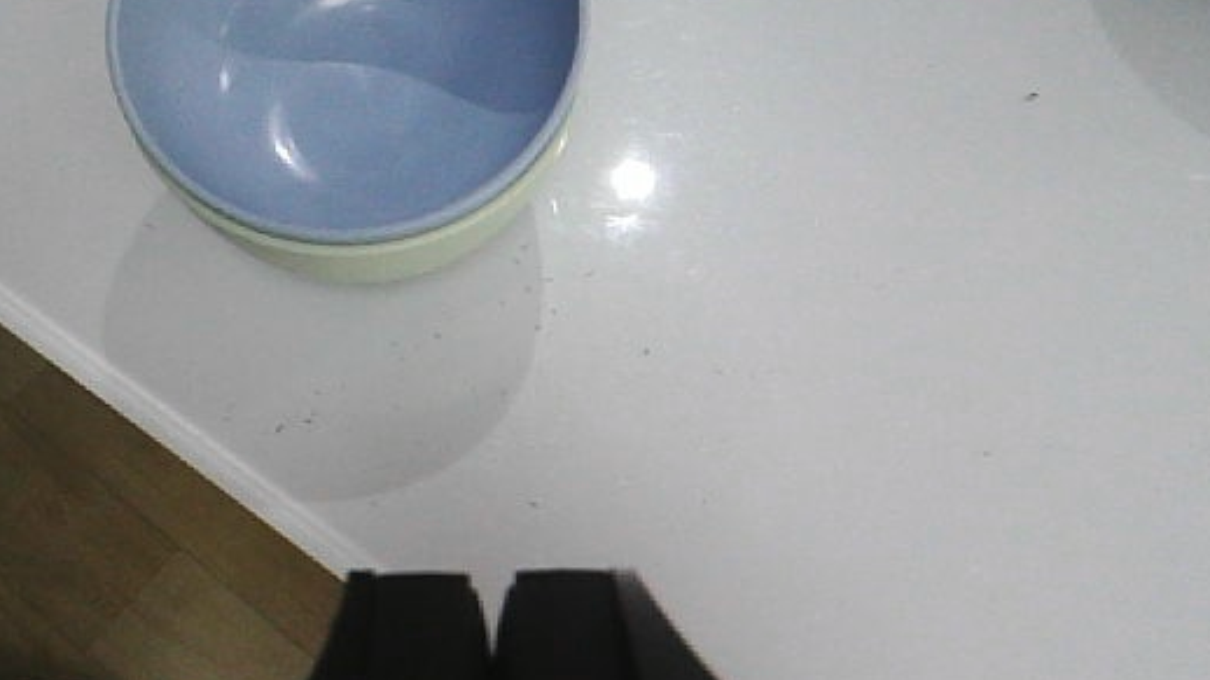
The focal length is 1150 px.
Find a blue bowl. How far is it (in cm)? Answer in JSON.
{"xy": [346, 3], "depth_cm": 38.3}
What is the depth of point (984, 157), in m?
0.393
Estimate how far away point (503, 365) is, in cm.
36.2
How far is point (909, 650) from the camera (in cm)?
32.5
